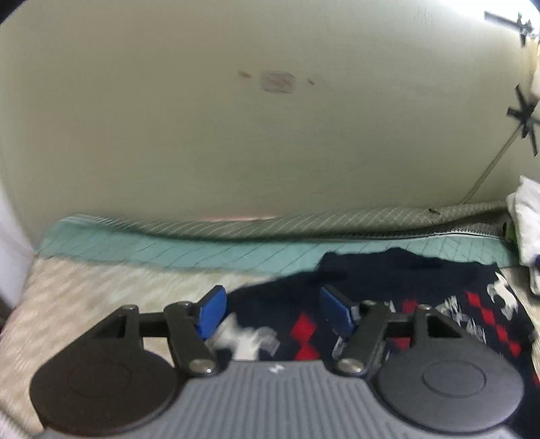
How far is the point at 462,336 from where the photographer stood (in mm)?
64

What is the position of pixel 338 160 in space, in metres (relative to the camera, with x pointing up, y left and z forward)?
(0.103, -0.089, 0.331)

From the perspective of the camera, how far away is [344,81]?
257mm

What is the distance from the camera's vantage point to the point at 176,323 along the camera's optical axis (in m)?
0.081

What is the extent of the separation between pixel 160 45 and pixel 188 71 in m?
0.051

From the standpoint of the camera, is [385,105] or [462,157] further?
[462,157]

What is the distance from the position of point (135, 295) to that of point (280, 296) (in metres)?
0.175

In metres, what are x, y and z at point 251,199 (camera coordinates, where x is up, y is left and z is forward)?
(0.051, 0.032, 0.362)

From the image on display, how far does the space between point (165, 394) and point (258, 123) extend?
0.301 m

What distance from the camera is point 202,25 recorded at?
0.657 feet

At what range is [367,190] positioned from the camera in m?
0.363

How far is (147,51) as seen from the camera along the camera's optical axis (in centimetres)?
20.9

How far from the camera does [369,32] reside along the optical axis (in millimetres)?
212

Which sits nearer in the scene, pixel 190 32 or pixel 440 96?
pixel 190 32

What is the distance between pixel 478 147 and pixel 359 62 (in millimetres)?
269

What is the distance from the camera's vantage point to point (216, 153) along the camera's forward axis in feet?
1.029

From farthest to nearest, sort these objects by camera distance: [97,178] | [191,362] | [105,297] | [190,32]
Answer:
[97,178], [105,297], [190,32], [191,362]

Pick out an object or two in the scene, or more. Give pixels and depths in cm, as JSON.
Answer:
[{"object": "pale wall", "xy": [270, 135], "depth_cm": 30.3}, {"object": "dark navy sweater", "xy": [405, 284], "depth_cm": 25.0}, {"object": "beige zigzag cover", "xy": [84, 304], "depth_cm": 24.9}, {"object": "teal quilted strip", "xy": [203, 252], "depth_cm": 32.3}]
